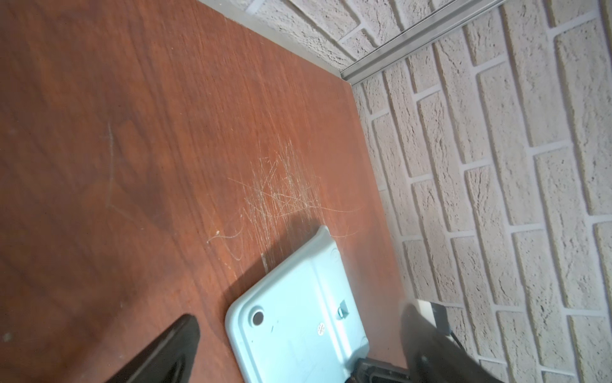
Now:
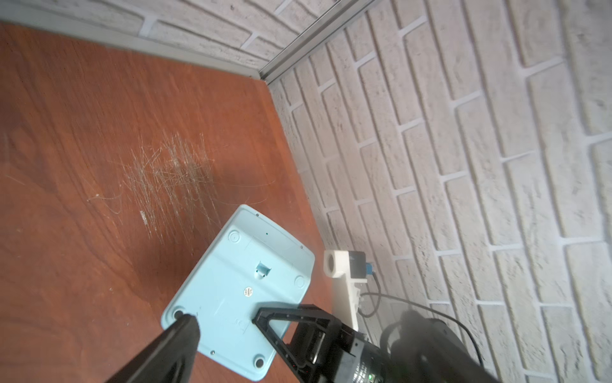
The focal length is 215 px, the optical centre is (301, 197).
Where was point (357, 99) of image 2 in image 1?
[470, 112]
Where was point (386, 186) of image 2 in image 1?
[497, 218]
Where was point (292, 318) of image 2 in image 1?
moved
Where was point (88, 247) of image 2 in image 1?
[209, 321]
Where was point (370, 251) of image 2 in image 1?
[460, 295]
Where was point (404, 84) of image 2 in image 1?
[549, 96]
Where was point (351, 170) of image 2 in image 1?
[447, 195]
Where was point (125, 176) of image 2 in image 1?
[245, 201]
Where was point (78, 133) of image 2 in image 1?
[197, 134]
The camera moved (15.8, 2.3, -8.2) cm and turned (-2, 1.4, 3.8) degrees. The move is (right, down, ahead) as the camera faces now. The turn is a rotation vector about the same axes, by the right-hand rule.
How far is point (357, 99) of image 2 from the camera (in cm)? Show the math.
Same point in image 1: (470, 112)
Lens distortion: small, but non-square pixels can throw off triangulation
Depth by eye: about 46.0 cm
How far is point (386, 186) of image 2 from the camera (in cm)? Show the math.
Same point in image 1: (497, 218)
Lens distortion: small
Without the rotation = (497, 218) rotated by (2, -1.4, -3.8) degrees = (488, 198)
Parallax in x = 488 - 386 = 102 px
Pixels from centre = 488 - 301 = 187 px
Depth = (focal length * move right - pixels from centre * move ahead) / parallax = (215 * 15.8 - 187 * (-8.2)) / 102 = (3397 - (-1533.4)) / 102 = 4930.4 / 102 = 48.3 cm
